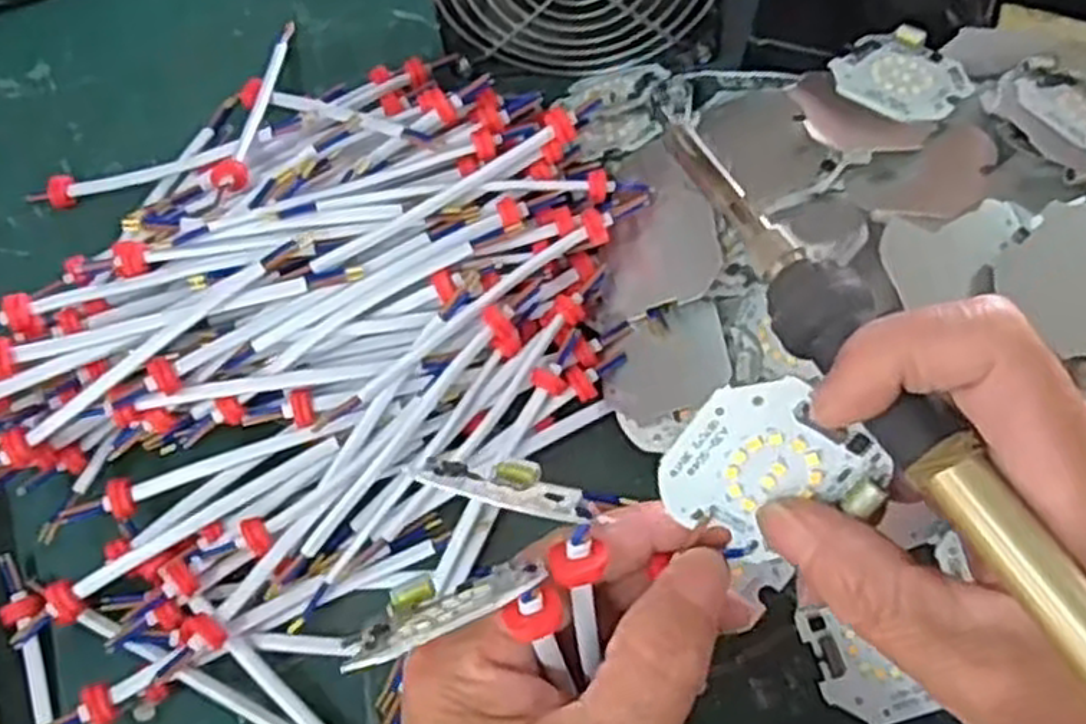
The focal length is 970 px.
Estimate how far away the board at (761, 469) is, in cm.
22.7
